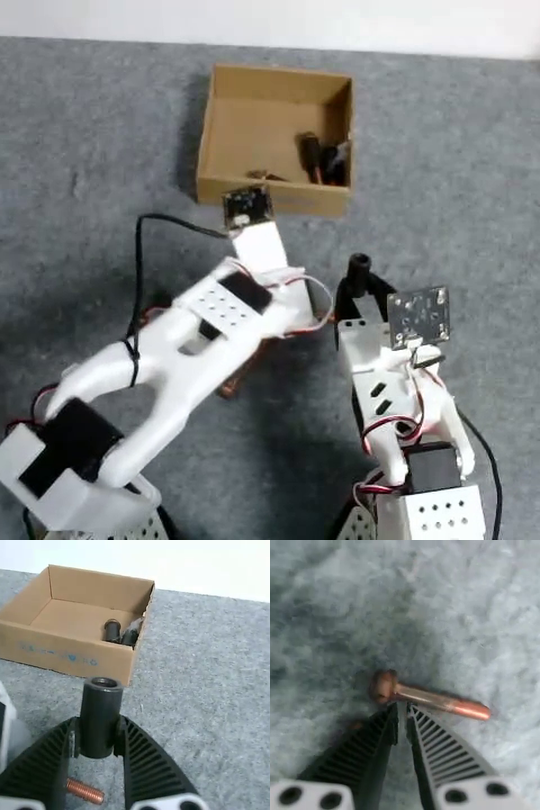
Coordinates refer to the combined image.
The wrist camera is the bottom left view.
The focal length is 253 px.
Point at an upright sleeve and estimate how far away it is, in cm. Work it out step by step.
Position in the image: (101, 704)
Endpoints: (80, 715), (118, 720)
Apparent size = sqrt((118 - 80)^2 + (720 - 715)^2) = 38 px
Real size ≈ 1.9 cm
Distance from the camera = focal length * real size / apparent size = 253 * 1.9 / 38 = 12.7 cm
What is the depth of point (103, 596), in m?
0.36
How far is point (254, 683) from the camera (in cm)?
27.5
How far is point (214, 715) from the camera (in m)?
0.24
